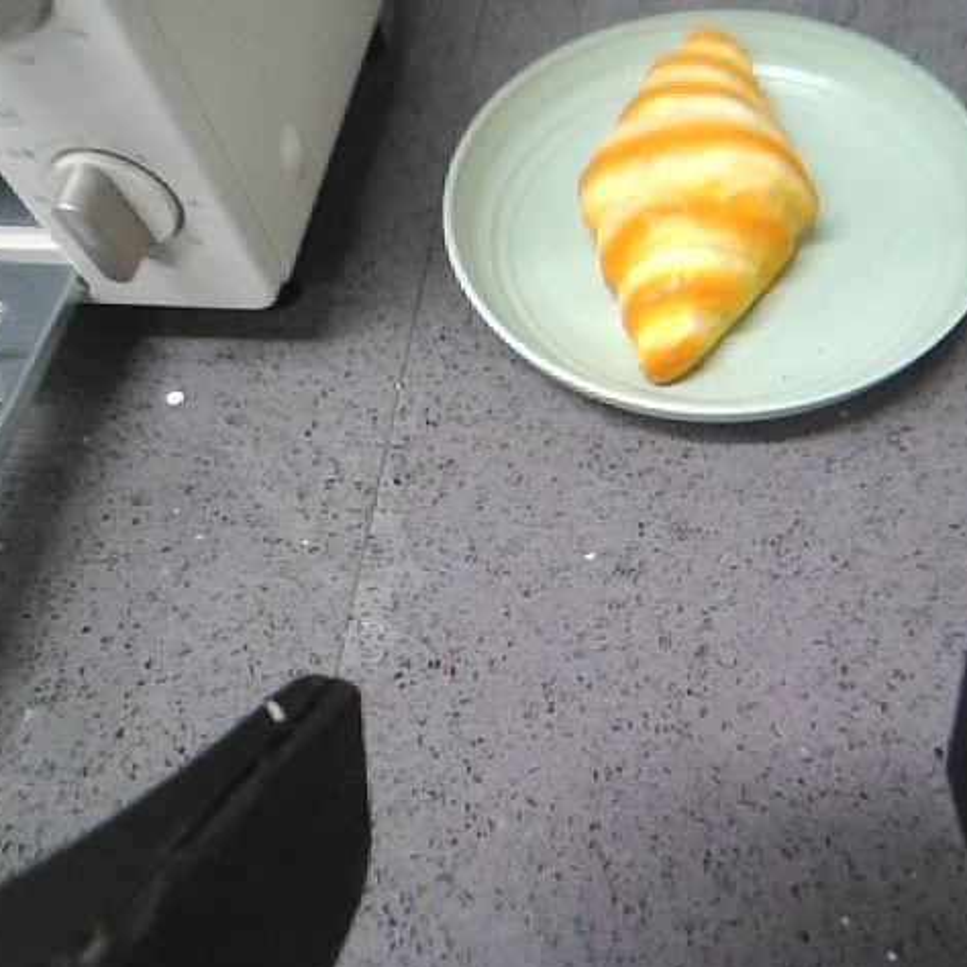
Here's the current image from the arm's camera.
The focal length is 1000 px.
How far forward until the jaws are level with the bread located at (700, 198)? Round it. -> Roughly 24 cm.
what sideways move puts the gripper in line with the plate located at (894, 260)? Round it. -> Right by 9 cm.
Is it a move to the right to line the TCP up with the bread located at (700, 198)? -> Yep.
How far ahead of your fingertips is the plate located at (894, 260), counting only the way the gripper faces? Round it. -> Roughly 27 cm.
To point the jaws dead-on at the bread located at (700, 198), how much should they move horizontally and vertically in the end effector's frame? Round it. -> Right by 2 cm and up by 4 cm.
